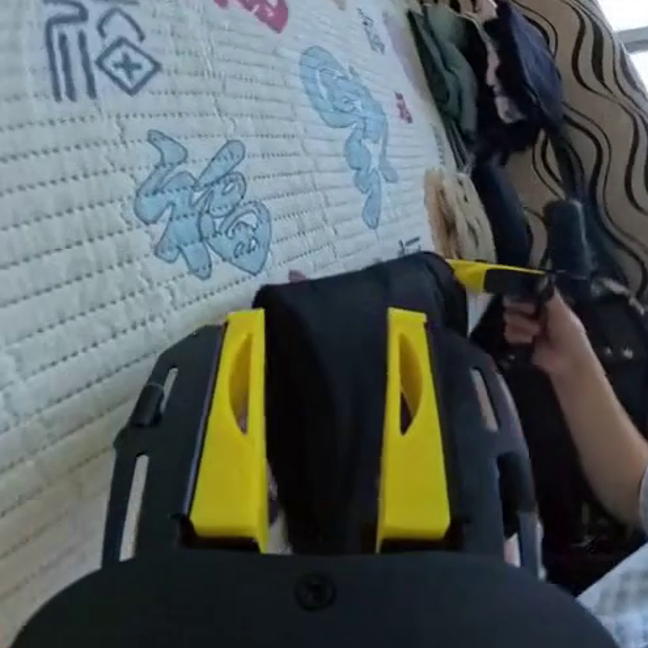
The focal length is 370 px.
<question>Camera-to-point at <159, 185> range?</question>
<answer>215 mm</answer>
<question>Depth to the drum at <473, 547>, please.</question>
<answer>I'd need a view that shows the drum, and this one doesn't.</answer>
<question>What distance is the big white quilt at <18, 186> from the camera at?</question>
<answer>145 mm</answer>
